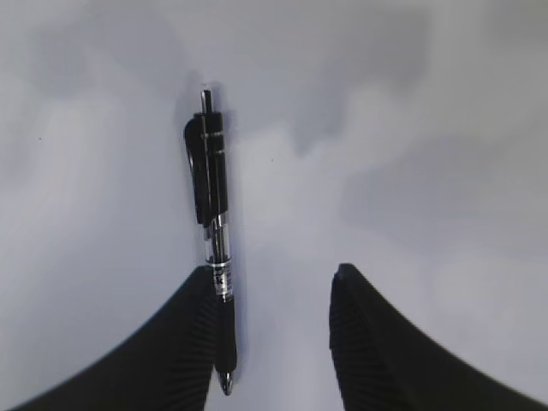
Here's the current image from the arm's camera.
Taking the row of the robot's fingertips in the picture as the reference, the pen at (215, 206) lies above it.
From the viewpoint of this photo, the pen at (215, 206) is 18.0 cm away.
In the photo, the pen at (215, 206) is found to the left of the gripper.
